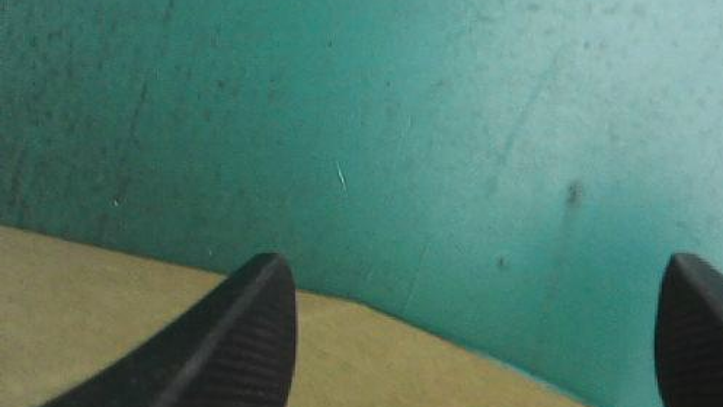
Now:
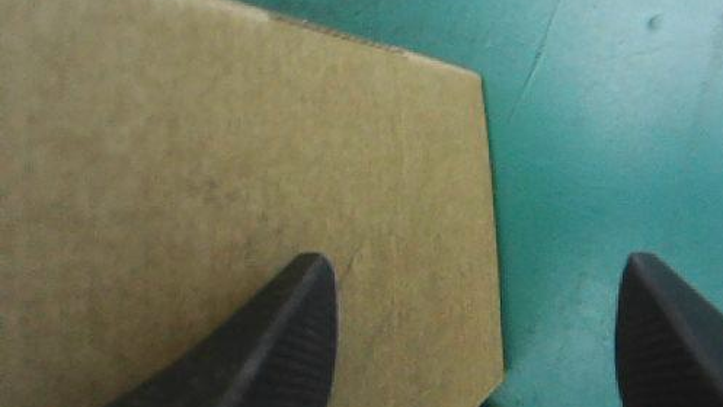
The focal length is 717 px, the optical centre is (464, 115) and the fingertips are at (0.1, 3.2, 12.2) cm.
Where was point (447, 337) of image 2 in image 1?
out of view
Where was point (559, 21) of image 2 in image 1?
[428, 257]
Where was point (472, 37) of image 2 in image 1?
[356, 269]
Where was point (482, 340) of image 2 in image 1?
out of view
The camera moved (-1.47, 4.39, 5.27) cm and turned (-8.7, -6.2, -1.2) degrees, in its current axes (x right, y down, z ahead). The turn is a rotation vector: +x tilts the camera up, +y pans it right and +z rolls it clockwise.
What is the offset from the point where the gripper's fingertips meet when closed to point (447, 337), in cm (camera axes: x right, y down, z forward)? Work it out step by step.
Same point in image 1: out of view, so can't triangulate
Depth by eye ≈ 19.2 cm
Right of the camera = (x - centre x) × depth / focal length = (447 - 464) × 19.2 / 717 = -0.5 cm
Down from the camera = (y - centre y) × depth / focal length = (337 - 115) × 19.2 / 717 = 5.9 cm
From the fingertips = (right, down, depth) - fingertips = (-0.5, 5.9, 19.2) - (0.1, 3.2, 12.2) = (-0.6, 2.7, 7.0) cm
Between the fingers? no
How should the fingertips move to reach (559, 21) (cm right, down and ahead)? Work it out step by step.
Same point in image 1: (428, 257)
Lens distortion: small
With the camera's turn undone = (428, 257) rotated by (8.7, 6.2, 1.2) degrees = (504, 146)
Disparity in y = 146 - 21 = 125 px
Pixels from centre = 146 - 115 = 31 px
Depth = (focal length × move down - pixels from centre × move ahead) / disparity = (717 × 4.39 - 31 × 5.27) / 125 = (3147.63 - 163.37) / 125 = 2984.26 / 125 = 23.9 cm
Right of the camera = (x - centre x) × depth / focal length = (559 - 464) × 23.9 / 717 = 3.2 cm
Down from the camera = (y - centre y) × depth / focal length = (21 - 115) × 23.9 / 717 = -3.1 cm
From the fingertips = (right, down, depth) - fingertips = (3.2, -3.1, 23.9) - (0.1, 3.2, 12.2) = (3.1, -6.3, 11.7) cm
Between the fingers? no
